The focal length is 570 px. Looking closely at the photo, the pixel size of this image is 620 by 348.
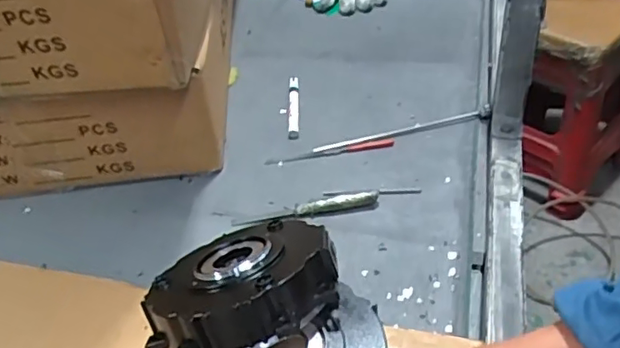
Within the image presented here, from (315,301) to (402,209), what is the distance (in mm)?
239

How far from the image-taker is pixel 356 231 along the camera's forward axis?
0.672 m

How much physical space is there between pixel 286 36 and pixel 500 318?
65.9 centimetres

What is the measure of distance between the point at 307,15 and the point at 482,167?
51.5cm

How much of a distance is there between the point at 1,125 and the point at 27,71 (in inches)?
4.68

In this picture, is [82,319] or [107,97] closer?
[82,319]

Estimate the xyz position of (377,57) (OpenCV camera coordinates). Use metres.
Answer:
(0.117, -0.200, 0.984)

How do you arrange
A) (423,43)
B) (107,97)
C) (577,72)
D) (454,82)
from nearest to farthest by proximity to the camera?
1. (107,97)
2. (454,82)
3. (423,43)
4. (577,72)

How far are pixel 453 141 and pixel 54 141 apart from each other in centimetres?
52.0

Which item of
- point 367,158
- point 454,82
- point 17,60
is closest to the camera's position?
point 17,60

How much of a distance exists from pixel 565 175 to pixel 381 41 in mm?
969

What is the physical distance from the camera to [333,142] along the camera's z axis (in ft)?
2.613

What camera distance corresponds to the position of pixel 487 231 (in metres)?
0.650

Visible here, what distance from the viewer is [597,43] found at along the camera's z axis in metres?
1.445

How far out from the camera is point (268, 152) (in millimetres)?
798

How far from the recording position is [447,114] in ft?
2.721

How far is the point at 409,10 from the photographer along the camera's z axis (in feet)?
3.611

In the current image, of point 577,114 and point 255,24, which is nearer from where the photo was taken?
point 255,24

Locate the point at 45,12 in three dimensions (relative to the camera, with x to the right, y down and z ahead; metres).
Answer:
(-0.259, -0.158, 0.558)

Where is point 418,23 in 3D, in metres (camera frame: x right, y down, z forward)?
(0.202, -0.279, 1.059)

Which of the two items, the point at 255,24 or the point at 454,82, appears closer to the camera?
the point at 454,82

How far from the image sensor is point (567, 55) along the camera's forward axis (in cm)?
146.0

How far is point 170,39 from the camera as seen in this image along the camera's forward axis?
1.901 ft
